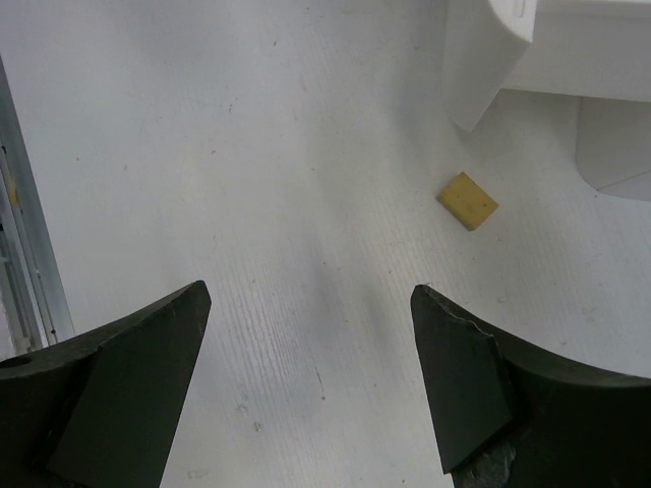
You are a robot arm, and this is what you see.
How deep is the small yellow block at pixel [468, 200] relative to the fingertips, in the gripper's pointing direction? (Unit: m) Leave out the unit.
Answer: 0.102
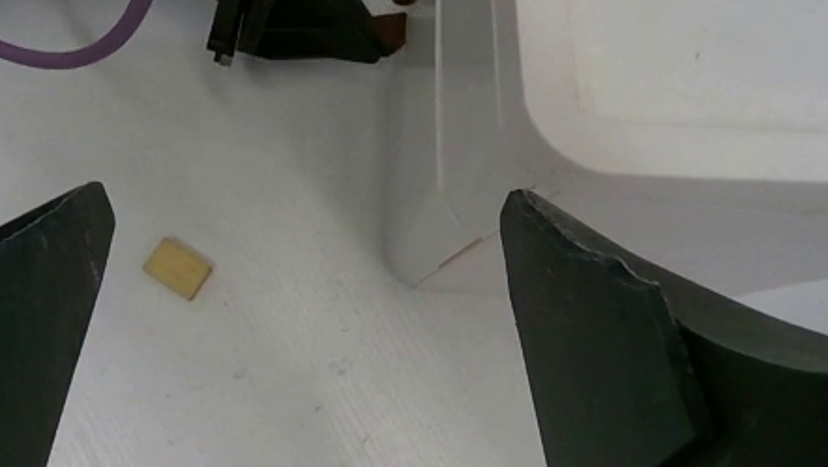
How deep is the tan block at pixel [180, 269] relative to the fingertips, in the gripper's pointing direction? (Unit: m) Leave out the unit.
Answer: 0.115
